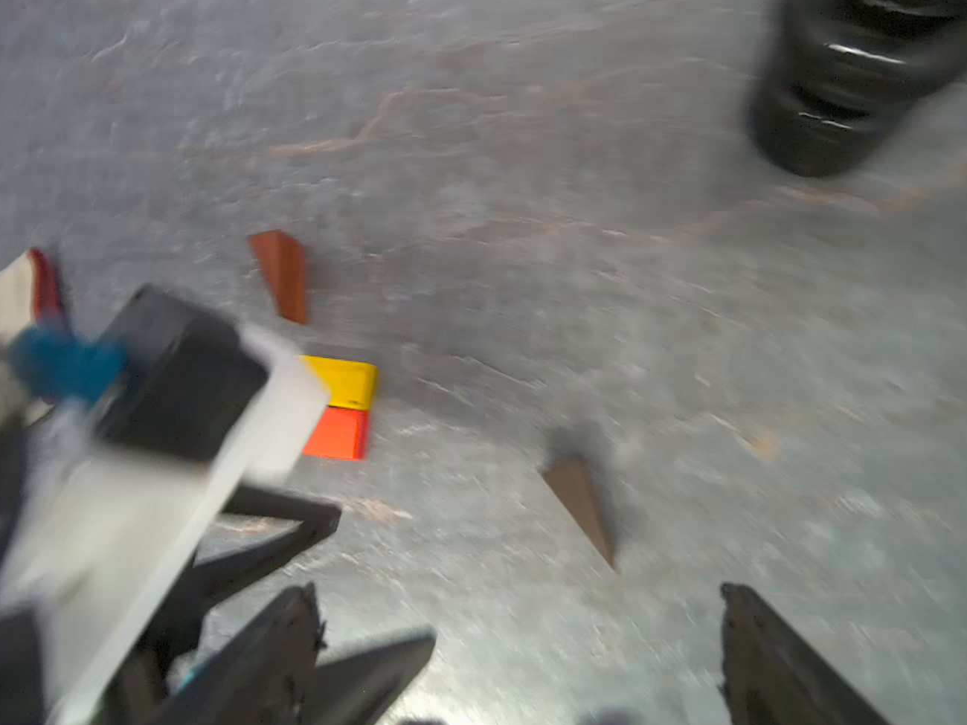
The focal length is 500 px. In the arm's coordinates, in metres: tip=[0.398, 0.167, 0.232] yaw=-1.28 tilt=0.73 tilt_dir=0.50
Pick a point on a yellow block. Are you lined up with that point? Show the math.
Yellow block: pixel (351, 377)
Where the gripper would land if lowered straight down: (573, 524)
Offset right in the image ≈ -0.147 m
Offset up in the image ≈ 0.084 m
Image right, in the arm's axes = (cos(yaw), sin(yaw)) = (cos(-1.28), sin(-1.28)) = (0.287, -0.958)
Image up, in the arm's axes = (-sin(yaw), cos(yaw)) = (0.958, 0.287)
Move = offset right × image right + offset up × image up = -0.147 × (0.287, -0.958) + 0.084 × (0.958, 0.287) = (0.038, 0.165) m
New position = tip + move = (0.398, 0.167) + (0.038, 0.165) = (0.436, 0.332) m
Length of the move = √(0.038² + 0.165²) = 0.169 m
Lined up (within 0.02 m)? 0.169 ≥ 0.02, so no
